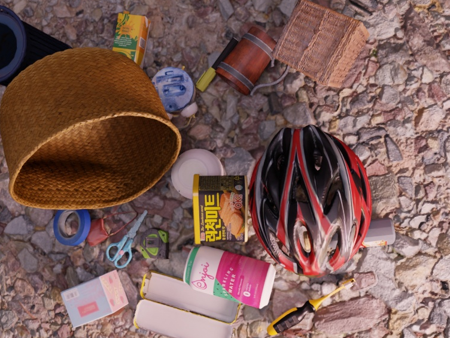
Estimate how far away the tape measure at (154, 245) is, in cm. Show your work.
Edge pixels: (154, 227), (154, 258)
Real size ≈ 6.3 cm
Size in the image = 258 - 227 = 31 px
Focal length ≈ 550 px
Distance = focal length · real size / size in the image = 550 · 6.3 / 31 = 111.8 cm
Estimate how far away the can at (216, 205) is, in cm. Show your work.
Edge pixels: (219, 175), (219, 242)
Real size ≈ 12.7 cm
Size in the image = 242 - 175 = 67 px
Distance = focal length · real size / size in the image = 550 · 12.7 / 67 = 104.3 cm
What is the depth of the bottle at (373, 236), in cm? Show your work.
Edge pixels: (331, 242), (395, 236)
Real size ≈ 12.1 cm
Size in the image = √((395 - 331)² + (242 - 236)²) = 64 px
Distance = focal length · real size / size in the image = 550 · 12.1 / 64 = 104.0 cm
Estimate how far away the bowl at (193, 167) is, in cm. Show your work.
Edge pixels: (173, 186), (215, 155)
Real size ≈ 10.5 cm
Size in the image = √((215 - 173)² + (186 - 155)²) = 52 px
Distance = focal length · real size / size in the image = 550 · 10.5 / 52 = 111.1 cm
